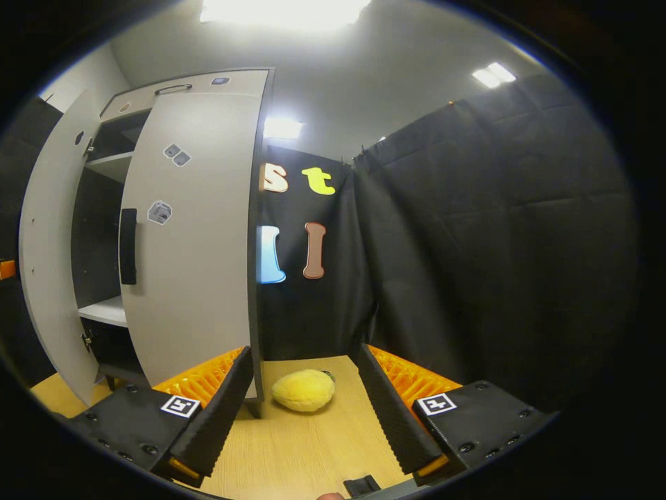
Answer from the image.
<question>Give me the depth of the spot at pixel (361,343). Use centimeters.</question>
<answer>116.2</answer>
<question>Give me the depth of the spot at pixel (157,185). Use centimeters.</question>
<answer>31.2</answer>
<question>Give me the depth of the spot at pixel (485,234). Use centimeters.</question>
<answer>69.4</answer>
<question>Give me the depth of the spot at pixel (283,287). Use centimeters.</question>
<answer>97.4</answer>
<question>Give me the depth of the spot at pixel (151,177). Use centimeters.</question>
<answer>30.5</answer>
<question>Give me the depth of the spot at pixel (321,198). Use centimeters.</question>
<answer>119.5</answer>
